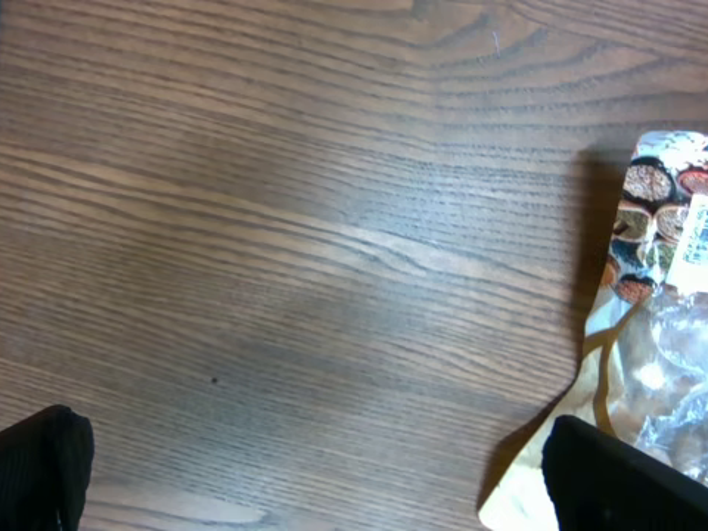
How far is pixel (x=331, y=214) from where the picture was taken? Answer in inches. 9.9 inches from the camera.
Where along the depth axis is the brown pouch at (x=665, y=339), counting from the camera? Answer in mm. Approximately 240 millimeters.
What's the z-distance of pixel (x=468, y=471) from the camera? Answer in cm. 26.5 centimeters, roughly.
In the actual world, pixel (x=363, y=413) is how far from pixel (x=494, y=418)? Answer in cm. Around 7.1 centimeters, point to point.
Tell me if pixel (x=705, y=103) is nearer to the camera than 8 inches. No.
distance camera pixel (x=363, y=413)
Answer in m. The depth is 0.258 meters.
